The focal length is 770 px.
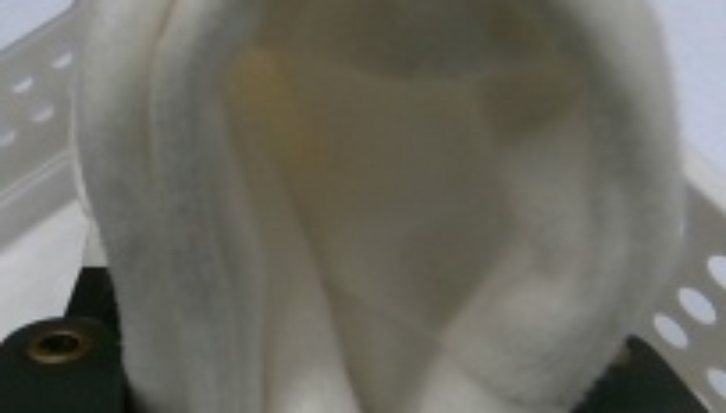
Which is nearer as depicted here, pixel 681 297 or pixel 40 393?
pixel 40 393

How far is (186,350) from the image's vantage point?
0.065 metres

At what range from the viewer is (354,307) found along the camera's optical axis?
0.080 m

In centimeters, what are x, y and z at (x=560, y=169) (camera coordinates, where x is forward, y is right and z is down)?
(6.5, 1.5, -0.3)

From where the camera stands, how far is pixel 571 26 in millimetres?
58

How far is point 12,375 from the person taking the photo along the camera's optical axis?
0.067 m

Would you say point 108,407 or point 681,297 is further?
point 681,297

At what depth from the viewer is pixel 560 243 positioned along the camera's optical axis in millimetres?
67

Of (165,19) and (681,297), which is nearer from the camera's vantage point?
(165,19)

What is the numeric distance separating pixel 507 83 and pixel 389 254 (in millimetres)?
21

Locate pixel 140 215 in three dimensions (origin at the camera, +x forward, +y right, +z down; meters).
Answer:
(0.061, -0.018, 0.001)

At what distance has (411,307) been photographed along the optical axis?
7.7cm

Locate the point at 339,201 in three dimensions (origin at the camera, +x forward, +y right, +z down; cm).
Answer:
(7.9, -0.3, -0.1)

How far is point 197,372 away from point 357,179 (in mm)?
25

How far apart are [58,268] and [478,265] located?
19.9 cm

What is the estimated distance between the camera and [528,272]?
0.069m

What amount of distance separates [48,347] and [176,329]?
1.8cm

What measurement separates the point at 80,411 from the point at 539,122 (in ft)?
0.149

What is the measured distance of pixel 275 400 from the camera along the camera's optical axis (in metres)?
0.071

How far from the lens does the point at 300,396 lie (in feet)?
0.233

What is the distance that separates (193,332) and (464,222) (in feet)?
0.087
